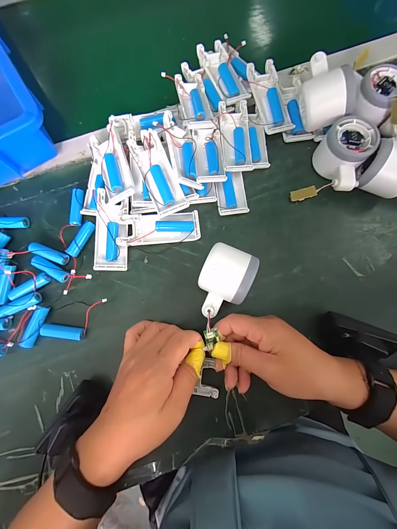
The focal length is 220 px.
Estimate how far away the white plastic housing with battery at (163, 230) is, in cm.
29.2
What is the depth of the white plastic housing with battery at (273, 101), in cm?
31.8
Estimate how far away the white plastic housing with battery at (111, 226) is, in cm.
28.9
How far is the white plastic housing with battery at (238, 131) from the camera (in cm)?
30.9
